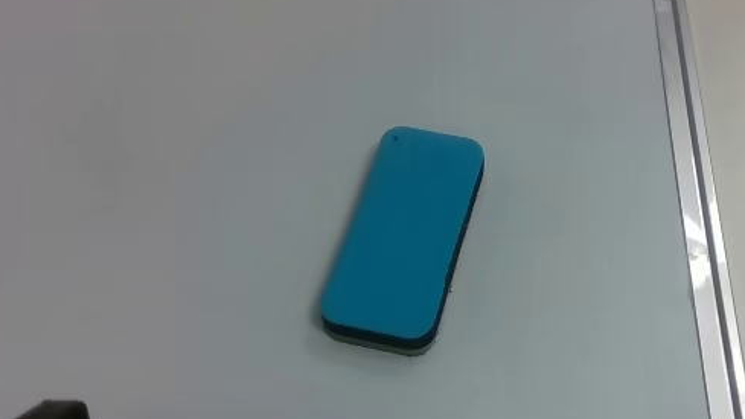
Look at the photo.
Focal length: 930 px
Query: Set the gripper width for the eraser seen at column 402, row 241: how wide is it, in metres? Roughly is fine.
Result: 0.05 metres.
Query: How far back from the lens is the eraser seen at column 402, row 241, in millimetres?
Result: 405 millimetres.
